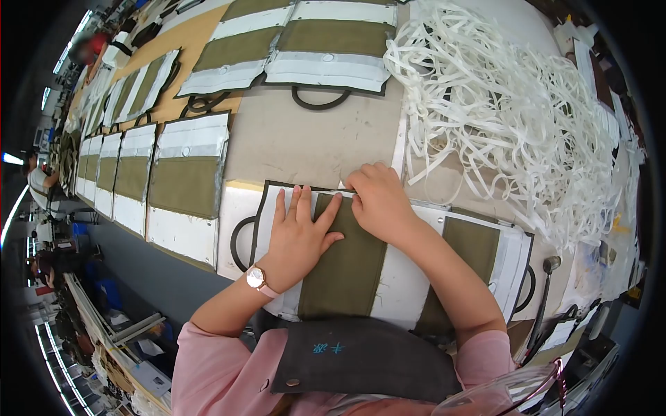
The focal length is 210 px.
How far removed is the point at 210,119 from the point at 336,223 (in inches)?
13.13

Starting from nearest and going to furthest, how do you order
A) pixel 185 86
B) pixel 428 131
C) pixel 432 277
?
pixel 432 277 < pixel 428 131 < pixel 185 86

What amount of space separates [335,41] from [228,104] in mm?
259

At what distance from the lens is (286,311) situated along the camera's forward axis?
13.61 inches

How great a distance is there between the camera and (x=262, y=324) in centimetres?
39.3

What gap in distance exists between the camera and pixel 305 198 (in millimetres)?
311

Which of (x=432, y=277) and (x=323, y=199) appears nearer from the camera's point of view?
(x=432, y=277)

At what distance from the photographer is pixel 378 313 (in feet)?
1.066

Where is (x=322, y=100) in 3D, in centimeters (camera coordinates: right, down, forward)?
(-0.9, -19.7, 33.6)

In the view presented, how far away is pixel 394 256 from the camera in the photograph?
12.77 inches

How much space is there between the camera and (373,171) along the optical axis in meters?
0.287

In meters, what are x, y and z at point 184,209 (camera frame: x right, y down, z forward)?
(-0.303, -0.008, 0.380)

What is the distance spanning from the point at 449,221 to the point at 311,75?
14.08 inches

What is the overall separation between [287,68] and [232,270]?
409 millimetres

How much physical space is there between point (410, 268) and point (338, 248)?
0.122 meters

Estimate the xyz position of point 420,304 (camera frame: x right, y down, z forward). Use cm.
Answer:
(15.8, 15.6, 31.6)

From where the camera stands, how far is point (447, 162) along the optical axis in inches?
12.52

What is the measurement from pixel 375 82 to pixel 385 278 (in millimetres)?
337

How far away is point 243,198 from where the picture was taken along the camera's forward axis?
368 mm

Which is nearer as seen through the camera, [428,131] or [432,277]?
[432,277]

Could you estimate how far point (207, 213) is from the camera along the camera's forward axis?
370 mm

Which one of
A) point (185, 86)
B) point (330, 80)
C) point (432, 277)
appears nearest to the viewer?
point (432, 277)

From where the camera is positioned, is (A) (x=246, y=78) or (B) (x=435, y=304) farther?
(A) (x=246, y=78)
